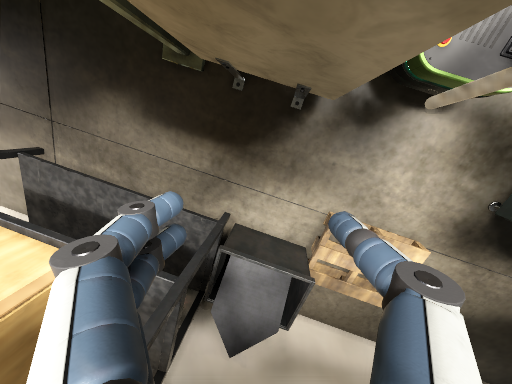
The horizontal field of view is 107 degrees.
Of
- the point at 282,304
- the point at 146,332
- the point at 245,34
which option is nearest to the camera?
the point at 245,34

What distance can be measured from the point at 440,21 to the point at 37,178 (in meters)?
2.065

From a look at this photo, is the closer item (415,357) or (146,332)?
(415,357)

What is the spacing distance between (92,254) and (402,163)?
4.503ft

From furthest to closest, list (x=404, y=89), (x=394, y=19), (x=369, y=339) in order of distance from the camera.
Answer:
(x=369, y=339), (x=404, y=89), (x=394, y=19)

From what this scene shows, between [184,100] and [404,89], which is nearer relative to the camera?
[404,89]

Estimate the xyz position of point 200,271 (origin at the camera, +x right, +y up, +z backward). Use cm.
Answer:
(-40.4, -57.9, -137.9)

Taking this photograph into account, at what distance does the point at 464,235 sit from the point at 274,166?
124.5cm

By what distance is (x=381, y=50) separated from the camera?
1.081 feet

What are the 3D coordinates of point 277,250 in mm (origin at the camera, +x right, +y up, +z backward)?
(140, -380, -1228)

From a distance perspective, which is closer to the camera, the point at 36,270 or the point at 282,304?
the point at 36,270

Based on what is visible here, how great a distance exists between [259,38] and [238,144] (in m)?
0.757

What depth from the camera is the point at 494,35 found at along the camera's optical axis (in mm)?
673

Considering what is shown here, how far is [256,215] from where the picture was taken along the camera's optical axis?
1335 millimetres

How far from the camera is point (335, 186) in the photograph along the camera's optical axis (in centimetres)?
118.6

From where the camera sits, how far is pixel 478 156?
102.0cm

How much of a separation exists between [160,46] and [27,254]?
1170 millimetres

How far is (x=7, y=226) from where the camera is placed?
792 millimetres

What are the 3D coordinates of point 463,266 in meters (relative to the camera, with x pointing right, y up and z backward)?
(1.351, -0.485, -1.232)

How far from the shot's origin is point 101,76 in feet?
3.869

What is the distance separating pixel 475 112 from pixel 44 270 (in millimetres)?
2026

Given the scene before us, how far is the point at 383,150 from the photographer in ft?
3.540

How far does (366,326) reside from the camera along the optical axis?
1.513 metres
